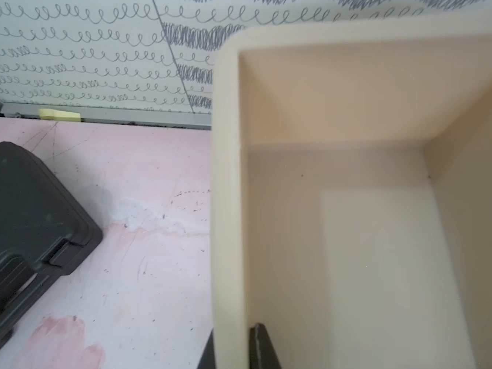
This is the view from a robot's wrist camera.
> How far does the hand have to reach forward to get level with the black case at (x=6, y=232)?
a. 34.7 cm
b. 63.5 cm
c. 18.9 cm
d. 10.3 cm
c
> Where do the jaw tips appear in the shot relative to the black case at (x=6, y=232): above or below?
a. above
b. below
b
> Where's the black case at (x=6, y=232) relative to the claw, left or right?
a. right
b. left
b
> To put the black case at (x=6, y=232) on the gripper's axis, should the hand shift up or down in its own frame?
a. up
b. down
b
